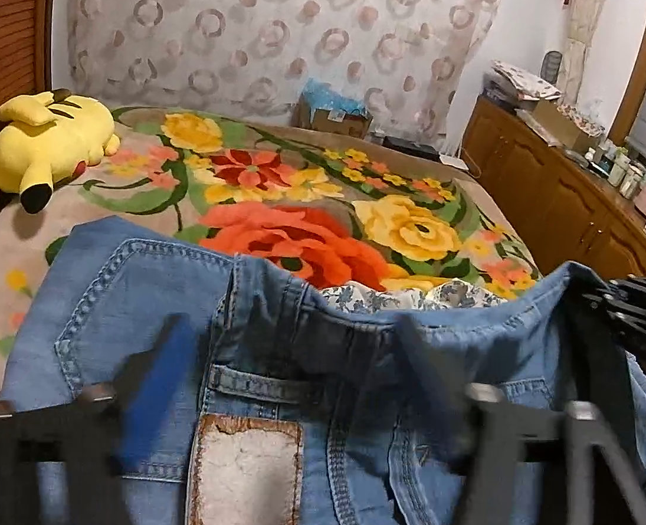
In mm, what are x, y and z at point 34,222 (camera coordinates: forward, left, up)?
(484, 494, 59)

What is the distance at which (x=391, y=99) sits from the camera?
1.733m

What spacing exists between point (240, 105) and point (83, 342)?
1.708 metres

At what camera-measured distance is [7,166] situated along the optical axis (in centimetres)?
47.9

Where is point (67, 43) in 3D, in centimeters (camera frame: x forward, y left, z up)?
(121.1, 122.5, 104.3)

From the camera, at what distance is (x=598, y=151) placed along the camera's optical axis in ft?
4.378

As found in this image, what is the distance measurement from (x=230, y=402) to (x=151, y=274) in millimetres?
84

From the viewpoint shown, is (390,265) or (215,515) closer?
(215,515)

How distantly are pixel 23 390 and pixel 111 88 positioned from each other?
71.68 inches

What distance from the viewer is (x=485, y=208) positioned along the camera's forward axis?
46.34 inches

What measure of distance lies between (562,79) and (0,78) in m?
2.287

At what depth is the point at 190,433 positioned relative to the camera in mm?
147

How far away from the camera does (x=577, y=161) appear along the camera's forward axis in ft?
4.306

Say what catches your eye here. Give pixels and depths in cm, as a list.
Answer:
- flowered bed (276, 189): 84.1 cm
- jeans (299, 395): 17.1 cm

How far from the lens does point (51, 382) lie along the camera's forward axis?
0.434 ft

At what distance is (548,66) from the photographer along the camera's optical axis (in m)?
1.597

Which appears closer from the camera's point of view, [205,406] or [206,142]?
[205,406]

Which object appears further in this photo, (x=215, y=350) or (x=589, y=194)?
(x=589, y=194)
